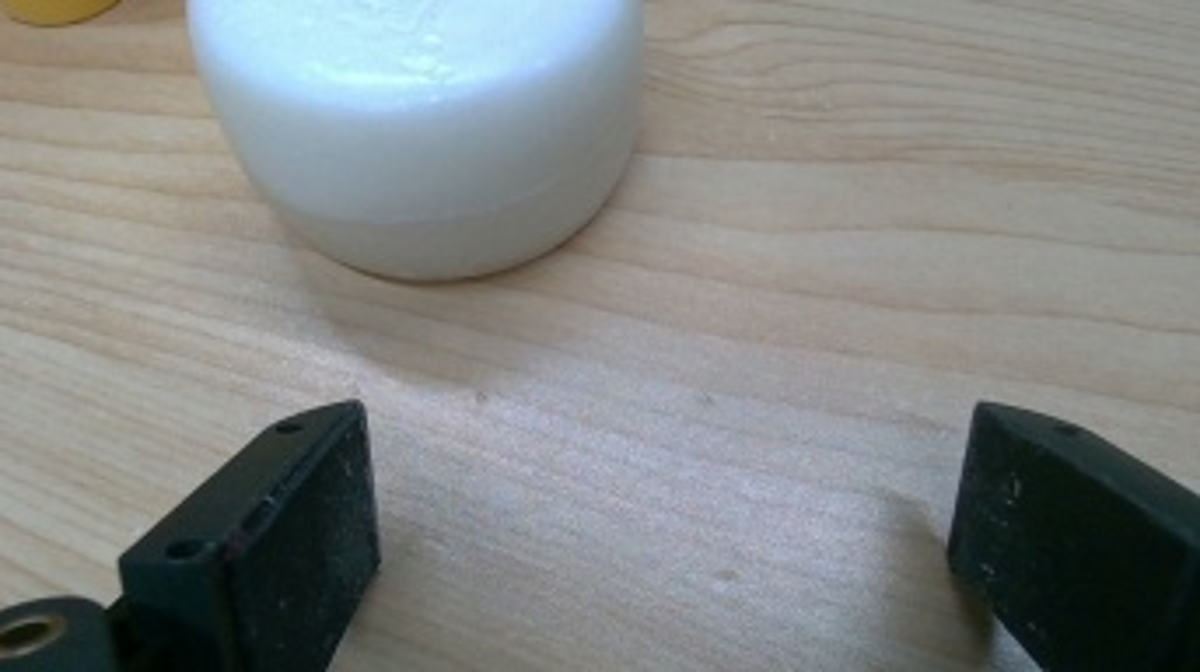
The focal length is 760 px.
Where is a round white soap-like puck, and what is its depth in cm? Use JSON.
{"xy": [428, 117], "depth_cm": 9.6}
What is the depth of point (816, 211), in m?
0.131
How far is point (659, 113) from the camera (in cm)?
14.2
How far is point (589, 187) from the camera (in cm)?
11.5
